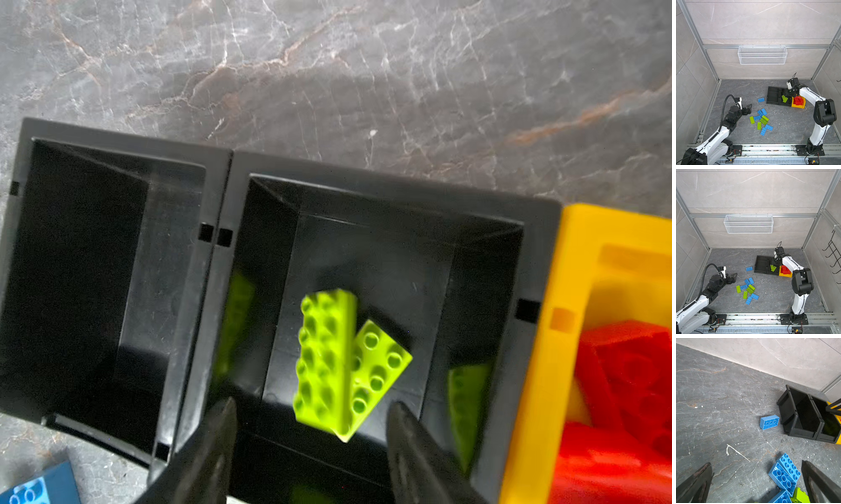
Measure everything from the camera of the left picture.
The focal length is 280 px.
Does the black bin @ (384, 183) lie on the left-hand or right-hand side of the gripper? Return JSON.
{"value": "right"}
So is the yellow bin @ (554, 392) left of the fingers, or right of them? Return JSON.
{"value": "right"}
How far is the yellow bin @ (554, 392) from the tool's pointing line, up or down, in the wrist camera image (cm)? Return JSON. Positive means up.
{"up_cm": 1.1}
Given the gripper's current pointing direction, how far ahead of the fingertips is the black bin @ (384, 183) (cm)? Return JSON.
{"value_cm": 4.0}
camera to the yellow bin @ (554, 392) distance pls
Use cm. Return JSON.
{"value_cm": 8.8}
